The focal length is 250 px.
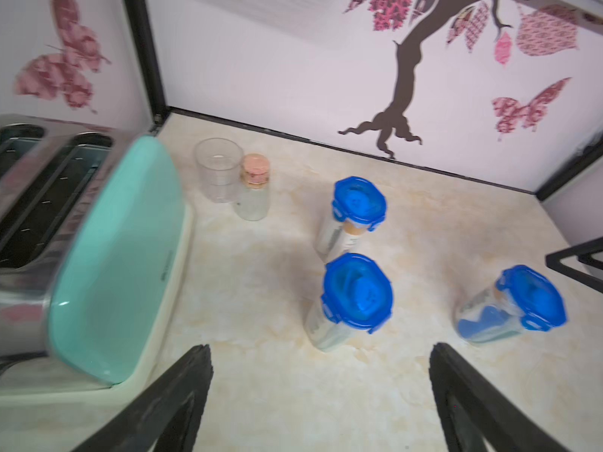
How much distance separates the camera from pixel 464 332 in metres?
0.43

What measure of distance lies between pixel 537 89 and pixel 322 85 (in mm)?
546

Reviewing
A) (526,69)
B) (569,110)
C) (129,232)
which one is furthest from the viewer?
(569,110)

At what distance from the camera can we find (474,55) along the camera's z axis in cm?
54.2

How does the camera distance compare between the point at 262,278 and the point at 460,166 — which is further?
the point at 460,166

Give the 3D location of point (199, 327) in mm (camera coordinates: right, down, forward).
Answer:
(-143, 135, 375)

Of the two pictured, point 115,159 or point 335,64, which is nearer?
point 115,159

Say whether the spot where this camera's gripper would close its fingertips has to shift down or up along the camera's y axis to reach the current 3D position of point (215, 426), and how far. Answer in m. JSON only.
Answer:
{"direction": "down", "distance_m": 0.177}

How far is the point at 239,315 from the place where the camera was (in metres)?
0.39

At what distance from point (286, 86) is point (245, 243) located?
380 mm

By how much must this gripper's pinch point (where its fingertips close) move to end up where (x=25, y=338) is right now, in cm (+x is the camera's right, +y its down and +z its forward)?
(-20.4, 2.9, 10.2)

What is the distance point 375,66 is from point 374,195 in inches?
14.10

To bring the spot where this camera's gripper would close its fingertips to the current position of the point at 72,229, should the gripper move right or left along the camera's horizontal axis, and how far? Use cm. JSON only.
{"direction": "left", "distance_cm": 19.2}

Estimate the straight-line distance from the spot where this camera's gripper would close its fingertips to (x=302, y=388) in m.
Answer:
0.30

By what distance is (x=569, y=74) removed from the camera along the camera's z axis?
557 millimetres

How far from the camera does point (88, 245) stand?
0.22m

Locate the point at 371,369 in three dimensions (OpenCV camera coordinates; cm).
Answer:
(10.9, 20.4, 38.5)

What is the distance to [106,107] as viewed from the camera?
0.49 metres

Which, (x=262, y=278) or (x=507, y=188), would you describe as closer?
(x=262, y=278)

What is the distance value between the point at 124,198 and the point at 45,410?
0.24 metres

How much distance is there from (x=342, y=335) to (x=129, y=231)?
10.02 inches

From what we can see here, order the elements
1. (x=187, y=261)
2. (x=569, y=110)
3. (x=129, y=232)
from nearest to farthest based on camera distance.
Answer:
(x=129, y=232) → (x=187, y=261) → (x=569, y=110)

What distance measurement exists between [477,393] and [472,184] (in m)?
0.81

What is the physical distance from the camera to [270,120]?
0.67 meters

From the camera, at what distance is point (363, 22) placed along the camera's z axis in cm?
50.6

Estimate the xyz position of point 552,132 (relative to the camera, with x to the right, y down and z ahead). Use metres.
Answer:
(0.724, -0.251, 0.670)

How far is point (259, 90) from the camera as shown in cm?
61.4
